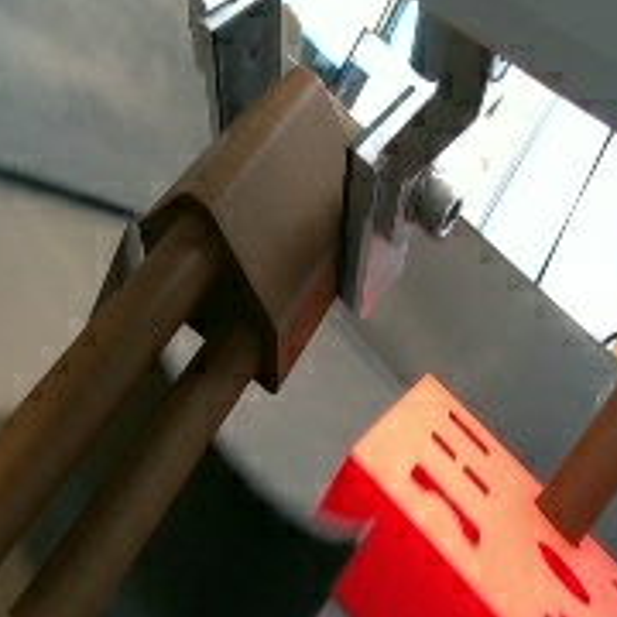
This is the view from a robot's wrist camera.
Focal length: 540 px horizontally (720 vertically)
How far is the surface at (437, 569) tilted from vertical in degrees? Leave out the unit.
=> 1
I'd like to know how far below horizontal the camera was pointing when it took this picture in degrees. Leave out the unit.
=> 13
